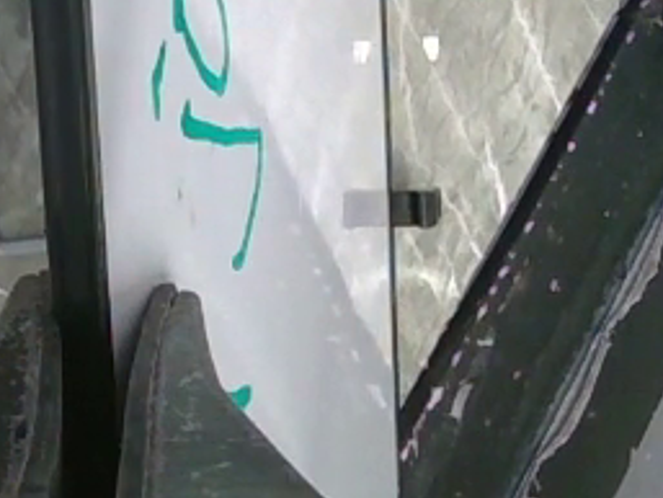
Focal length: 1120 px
<question>From this vantage point, how far off is the spot at pixel (x=602, y=300)?</question>
<answer>510 millimetres</answer>
<question>Which is nearer to us in this shot, the spot at pixel (x=9, y=37) or the spot at pixel (x=81, y=99)?</question>
<answer>the spot at pixel (x=81, y=99)</answer>
<question>nearer the camera? the spot at pixel (x=530, y=427) or the spot at pixel (x=176, y=403)</question>
<answer>the spot at pixel (x=176, y=403)</answer>
